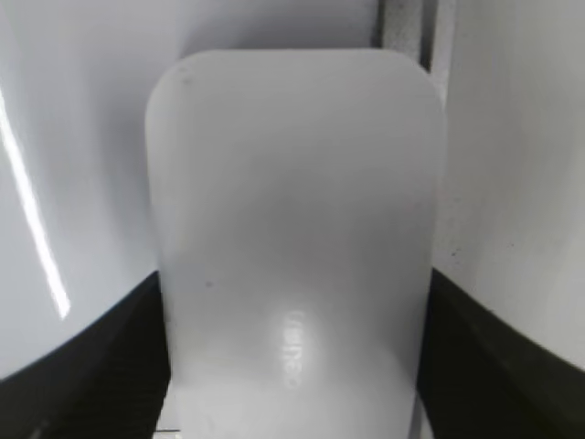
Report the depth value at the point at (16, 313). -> Maybe 14.9 centimetres.
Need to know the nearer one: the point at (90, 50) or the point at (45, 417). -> The nearer one is the point at (45, 417).
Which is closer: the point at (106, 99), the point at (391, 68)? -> The point at (391, 68), it seems.
